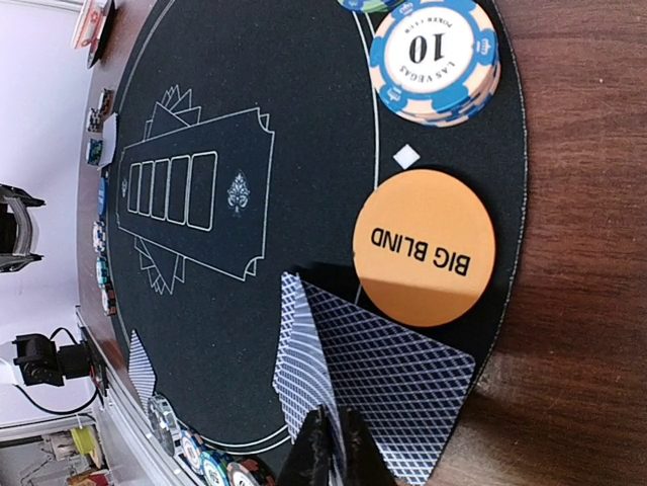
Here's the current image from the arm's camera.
Prompt: Estimate how far the spot at pixel (205, 449) lies from the spot at pixel (260, 367) in the physical scene. Tell me briefly.
Response: distance from the spot at pixel (260, 367) to the spot at pixel (205, 449) is roughly 4.6 in

Prompt: What's the depth of the spot at pixel (284, 278) in this frame? Tell me briefly.
Response: The spot at pixel (284, 278) is at a depth of 5.6 in.

Prompt: What's the depth of the spot at pixel (168, 350) in this frame? Tell me briefly.
Response: From the viewpoint of this photo, the spot at pixel (168, 350) is 9.5 in away.

